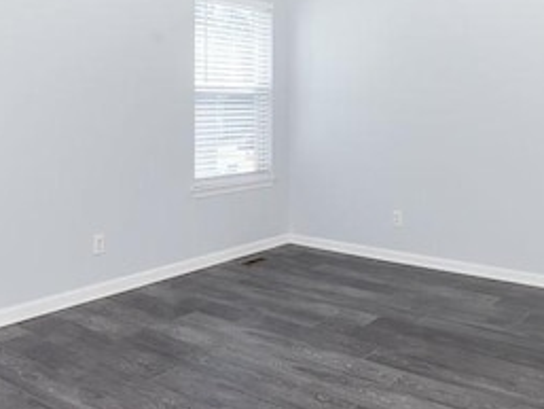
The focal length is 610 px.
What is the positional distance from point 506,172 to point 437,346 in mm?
1577

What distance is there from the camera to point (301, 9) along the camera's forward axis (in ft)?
16.7

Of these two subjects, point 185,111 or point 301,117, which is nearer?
point 185,111

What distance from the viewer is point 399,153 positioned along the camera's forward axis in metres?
4.68

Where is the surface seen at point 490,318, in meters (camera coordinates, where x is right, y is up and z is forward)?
(1.26, -0.64, 3.54)

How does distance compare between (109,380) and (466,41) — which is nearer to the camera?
(109,380)

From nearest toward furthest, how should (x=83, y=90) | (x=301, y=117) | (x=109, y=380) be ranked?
(x=109, y=380) → (x=83, y=90) → (x=301, y=117)

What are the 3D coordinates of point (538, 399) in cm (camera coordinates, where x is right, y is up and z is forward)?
(112, -80, 259)

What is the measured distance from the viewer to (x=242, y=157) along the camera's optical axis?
499 centimetres

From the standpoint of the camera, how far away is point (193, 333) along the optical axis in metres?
3.39

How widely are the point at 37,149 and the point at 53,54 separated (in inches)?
22.2

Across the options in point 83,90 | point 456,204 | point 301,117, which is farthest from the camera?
point 301,117

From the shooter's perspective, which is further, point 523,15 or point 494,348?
point 523,15

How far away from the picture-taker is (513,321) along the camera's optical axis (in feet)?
11.5

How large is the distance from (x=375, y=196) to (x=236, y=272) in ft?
4.14

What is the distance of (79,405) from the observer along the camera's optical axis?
263 cm

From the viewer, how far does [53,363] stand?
9.98 feet

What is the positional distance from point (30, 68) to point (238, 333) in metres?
1.88

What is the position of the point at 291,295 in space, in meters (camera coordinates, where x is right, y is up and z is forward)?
(0.14, -0.57, 4.01)

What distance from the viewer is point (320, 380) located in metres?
2.82

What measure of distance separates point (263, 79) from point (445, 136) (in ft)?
5.24

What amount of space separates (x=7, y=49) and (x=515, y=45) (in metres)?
3.19

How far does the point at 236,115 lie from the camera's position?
192 inches
